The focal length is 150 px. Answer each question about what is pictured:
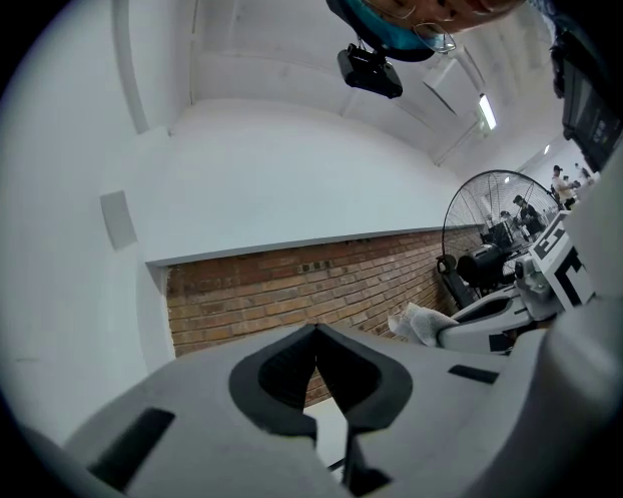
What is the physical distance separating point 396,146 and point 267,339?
2.59m

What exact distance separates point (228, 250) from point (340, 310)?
638 mm

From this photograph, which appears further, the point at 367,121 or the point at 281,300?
the point at 367,121

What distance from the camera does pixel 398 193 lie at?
1208 millimetres

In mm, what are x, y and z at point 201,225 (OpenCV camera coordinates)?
(-489, -104, 587)

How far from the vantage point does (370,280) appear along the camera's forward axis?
3.030ft

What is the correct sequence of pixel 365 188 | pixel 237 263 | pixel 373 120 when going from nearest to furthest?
pixel 237 263
pixel 365 188
pixel 373 120

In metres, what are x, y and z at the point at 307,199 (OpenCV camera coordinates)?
(-0.020, -0.277, 0.826)

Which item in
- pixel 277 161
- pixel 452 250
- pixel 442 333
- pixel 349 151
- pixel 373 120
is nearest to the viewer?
pixel 442 333

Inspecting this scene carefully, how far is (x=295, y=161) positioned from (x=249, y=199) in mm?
448

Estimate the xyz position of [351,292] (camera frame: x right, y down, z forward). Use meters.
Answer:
(0.232, 0.254, 0.851)

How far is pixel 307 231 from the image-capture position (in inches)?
29.41

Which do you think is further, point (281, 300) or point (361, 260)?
point (361, 260)

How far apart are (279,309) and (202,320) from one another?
1.216 ft

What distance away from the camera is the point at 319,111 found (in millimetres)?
1448

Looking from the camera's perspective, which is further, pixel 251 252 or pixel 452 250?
pixel 452 250

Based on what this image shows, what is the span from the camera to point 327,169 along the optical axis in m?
0.99

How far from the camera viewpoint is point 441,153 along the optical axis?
2289 mm

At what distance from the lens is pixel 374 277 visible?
943 millimetres

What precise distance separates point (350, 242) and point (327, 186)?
396 mm

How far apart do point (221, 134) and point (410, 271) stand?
1.75 metres

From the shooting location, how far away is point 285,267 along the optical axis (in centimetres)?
79.5

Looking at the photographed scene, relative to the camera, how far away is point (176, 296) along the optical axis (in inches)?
22.25
